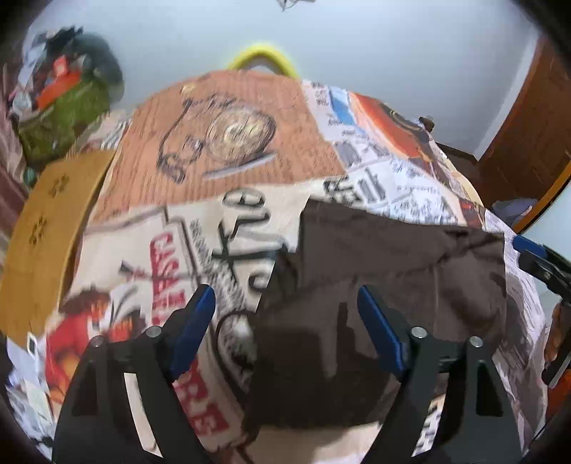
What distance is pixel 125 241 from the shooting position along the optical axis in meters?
0.244

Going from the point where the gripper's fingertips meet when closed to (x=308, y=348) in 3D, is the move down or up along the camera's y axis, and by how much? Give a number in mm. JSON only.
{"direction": "down", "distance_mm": 47}

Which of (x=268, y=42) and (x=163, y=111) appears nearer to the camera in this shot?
(x=163, y=111)

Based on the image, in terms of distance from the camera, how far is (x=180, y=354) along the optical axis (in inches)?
2.53

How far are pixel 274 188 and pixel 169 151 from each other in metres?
0.212

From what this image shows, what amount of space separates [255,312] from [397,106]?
159.5 cm

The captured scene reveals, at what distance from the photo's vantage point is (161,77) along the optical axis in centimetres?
88.7

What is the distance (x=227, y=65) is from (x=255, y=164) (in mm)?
1039

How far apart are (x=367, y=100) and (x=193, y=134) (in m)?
0.429

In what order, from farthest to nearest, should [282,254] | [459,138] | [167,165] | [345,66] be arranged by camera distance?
[459,138] → [345,66] → [167,165] → [282,254]

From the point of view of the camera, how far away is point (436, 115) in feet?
3.989

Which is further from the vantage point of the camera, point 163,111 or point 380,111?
point 380,111

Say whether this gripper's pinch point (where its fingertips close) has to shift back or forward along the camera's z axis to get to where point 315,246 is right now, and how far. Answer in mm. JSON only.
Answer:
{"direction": "forward", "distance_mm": 63}

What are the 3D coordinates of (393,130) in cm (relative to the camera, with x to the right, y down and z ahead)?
(25.4, -23.8, 43.6)

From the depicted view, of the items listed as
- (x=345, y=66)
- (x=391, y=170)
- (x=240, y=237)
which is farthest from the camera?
(x=345, y=66)

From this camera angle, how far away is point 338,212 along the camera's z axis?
0.708 ft

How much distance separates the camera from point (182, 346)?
0.219ft

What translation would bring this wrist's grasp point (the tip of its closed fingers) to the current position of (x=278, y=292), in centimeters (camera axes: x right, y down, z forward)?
(-0.6, 1.6, 4.4)

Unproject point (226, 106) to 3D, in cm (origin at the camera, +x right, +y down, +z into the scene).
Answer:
(-11.9, -24.9, 37.7)

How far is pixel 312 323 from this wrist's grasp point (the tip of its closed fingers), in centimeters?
4.1

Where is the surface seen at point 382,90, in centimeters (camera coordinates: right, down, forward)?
(61.5, -90.1, 109.6)

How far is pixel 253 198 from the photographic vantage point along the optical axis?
0.278 m

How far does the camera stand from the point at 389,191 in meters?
0.273

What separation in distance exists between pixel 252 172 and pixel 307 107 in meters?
0.222

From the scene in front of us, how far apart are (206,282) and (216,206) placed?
0.113 m

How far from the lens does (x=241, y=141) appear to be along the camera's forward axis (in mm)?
349

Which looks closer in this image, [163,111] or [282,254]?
[282,254]
